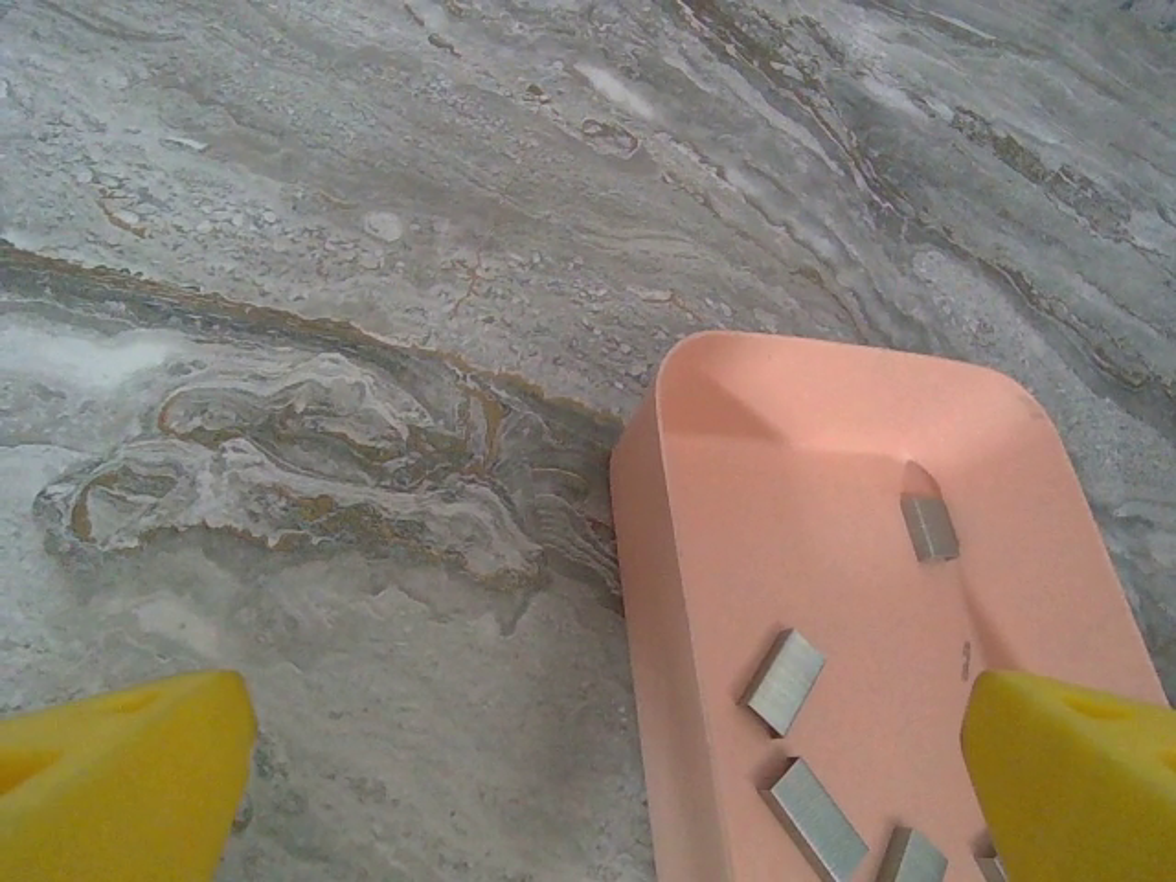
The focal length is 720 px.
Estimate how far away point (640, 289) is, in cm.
22.8
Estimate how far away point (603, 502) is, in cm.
19.2
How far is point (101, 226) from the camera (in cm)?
17.1
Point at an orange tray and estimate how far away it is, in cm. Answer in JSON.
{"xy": [768, 454], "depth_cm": 21.6}
